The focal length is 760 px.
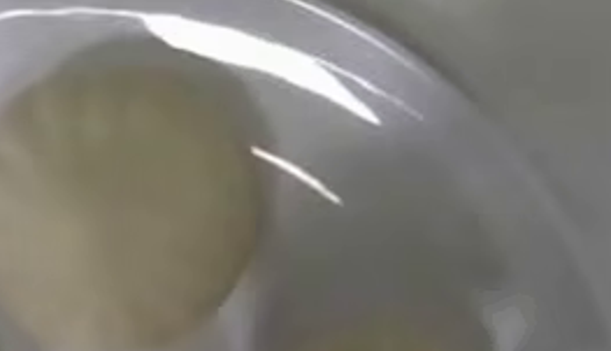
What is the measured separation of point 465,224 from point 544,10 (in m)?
0.077

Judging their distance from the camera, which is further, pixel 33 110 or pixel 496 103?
pixel 496 103

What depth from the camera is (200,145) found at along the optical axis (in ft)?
0.745

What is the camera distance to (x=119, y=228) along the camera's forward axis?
0.712 feet

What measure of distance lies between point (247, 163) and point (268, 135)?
0.011 metres

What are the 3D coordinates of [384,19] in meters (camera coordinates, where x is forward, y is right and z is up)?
(0.252, 0.026, 0.049)

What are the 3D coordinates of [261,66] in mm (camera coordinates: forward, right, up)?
(236, -13, 32)

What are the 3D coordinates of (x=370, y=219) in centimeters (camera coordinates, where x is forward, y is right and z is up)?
(23.8, 2.0, -1.4)

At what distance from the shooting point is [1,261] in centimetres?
22.0

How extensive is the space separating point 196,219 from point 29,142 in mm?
52

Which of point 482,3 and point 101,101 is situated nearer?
point 101,101

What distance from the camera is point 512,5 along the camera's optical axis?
25.5cm

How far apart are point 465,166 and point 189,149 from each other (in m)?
0.084

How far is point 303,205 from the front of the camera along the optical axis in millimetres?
237

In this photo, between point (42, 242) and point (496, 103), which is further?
point (496, 103)

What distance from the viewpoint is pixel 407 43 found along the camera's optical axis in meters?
0.252

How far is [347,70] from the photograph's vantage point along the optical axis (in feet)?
0.777

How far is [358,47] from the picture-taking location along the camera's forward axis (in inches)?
9.29

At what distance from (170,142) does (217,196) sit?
0.066ft

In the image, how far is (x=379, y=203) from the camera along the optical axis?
0.238 m

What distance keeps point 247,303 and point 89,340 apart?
48mm
